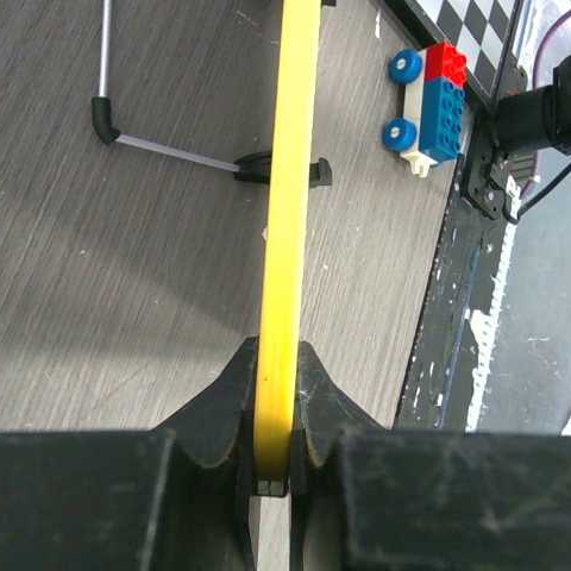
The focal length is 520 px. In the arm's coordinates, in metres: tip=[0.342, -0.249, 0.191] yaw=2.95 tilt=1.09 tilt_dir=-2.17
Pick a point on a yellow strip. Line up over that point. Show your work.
Yellow strip: at (300, 23)
Where the gripper would land: (86, 338)
Offset right in the picture ≈ -0.033 m (measured parallel to the ground, though from here the point appears right of the landing spot)
Offset up in the picture ≈ 0.062 m
Picture right, in the arm's axes = (cos(yaw), sin(yaw)) = (cos(2.95), sin(2.95)) = (-0.982, 0.190)
Picture up, in the arm's axes = (-sin(yaw), cos(yaw)) = (-0.190, -0.982)
Move = offset right × picture right + offset up × picture up = -0.033 × (-0.982, 0.190) + 0.062 × (-0.190, -0.982) = (0.021, -0.067) m
Goal = tip + move = (0.342, -0.249) + (0.021, -0.067) = (0.363, -0.316) m
Distance to move = √(0.021² + (-0.067)²) = 0.070 m
Already lined up (within 0.02 m)? 0.070 ≥ 0.02, so no
